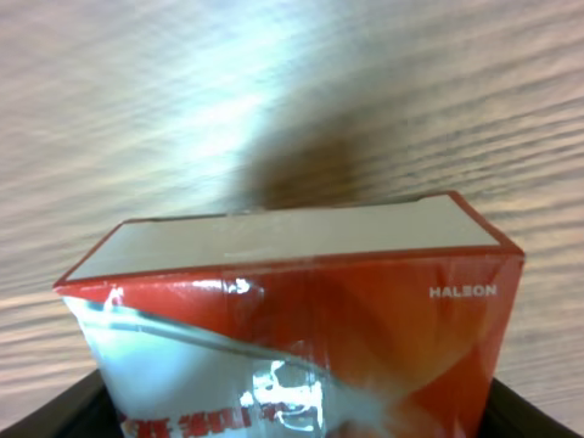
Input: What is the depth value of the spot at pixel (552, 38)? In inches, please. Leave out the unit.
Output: 5.3
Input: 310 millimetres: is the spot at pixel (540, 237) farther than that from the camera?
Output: No
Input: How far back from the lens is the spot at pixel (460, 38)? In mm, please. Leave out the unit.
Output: 136
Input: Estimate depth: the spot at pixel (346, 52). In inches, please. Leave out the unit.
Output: 5.5
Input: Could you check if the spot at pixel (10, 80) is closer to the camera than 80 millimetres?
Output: No
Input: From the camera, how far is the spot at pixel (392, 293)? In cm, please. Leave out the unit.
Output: 5.7
